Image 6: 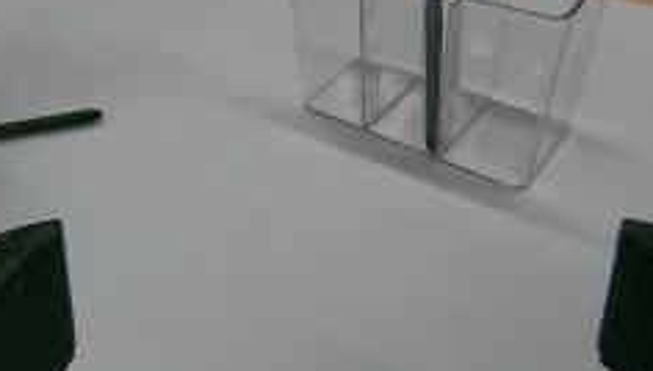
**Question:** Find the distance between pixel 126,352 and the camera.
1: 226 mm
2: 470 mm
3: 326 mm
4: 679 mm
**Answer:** 1: 226 mm

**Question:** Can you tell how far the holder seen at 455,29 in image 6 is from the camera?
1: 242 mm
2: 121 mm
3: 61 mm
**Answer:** 1: 242 mm

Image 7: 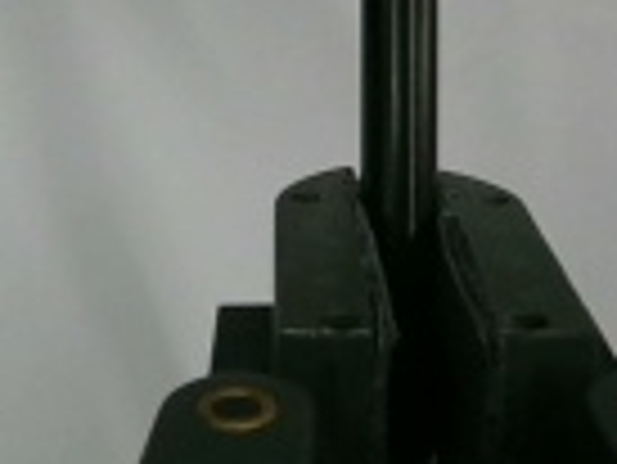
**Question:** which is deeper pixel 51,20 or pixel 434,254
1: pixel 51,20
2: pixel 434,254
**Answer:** 1: pixel 51,20

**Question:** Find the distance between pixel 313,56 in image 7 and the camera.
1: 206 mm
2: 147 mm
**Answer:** 1: 206 mm

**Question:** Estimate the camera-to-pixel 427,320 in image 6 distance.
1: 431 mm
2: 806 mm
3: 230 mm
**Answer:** 3: 230 mm

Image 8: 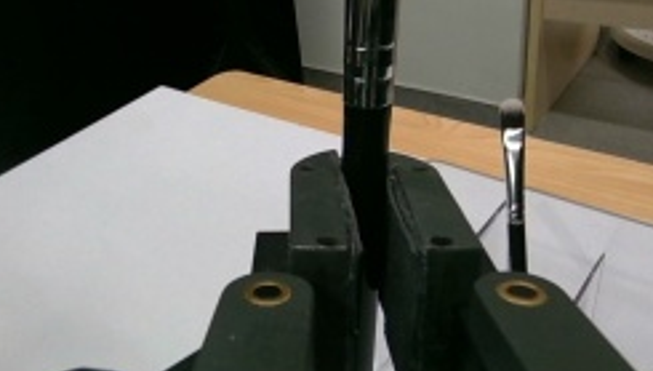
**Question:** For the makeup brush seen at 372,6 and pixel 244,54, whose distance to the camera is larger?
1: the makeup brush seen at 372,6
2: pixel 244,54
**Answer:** 2: pixel 244,54

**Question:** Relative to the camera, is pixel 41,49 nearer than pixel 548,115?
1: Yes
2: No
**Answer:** 1: Yes

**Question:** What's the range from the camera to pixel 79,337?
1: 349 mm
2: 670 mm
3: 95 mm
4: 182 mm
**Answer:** 1: 349 mm

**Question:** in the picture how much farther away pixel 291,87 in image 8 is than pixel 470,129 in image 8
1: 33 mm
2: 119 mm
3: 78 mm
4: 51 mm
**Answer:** 2: 119 mm

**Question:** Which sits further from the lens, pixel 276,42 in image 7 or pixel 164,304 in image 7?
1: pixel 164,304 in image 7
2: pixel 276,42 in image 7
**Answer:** 2: pixel 276,42 in image 7

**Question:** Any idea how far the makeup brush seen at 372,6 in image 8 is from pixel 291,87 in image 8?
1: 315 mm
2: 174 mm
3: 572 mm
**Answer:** 3: 572 mm

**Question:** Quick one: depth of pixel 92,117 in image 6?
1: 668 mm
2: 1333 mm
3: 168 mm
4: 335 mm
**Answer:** 4: 335 mm

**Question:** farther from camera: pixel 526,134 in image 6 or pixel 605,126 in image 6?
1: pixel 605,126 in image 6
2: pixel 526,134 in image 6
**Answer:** 1: pixel 605,126 in image 6

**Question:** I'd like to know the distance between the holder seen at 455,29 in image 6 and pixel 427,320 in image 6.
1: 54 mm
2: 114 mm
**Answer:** 2: 114 mm

